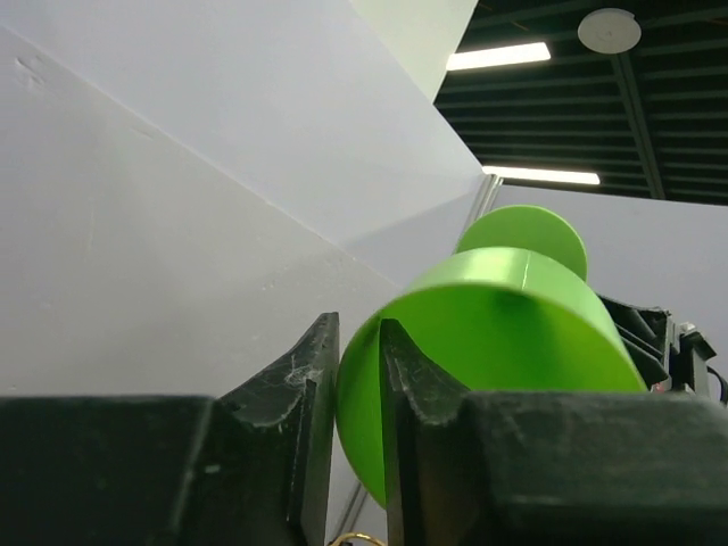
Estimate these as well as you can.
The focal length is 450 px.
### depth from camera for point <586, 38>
Around 1818mm.

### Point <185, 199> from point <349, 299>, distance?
Around 362mm.

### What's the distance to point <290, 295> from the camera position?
Around 751mm.

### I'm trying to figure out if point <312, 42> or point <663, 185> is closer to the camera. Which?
Point <312, 42>.

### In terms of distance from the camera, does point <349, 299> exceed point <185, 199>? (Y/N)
Y.

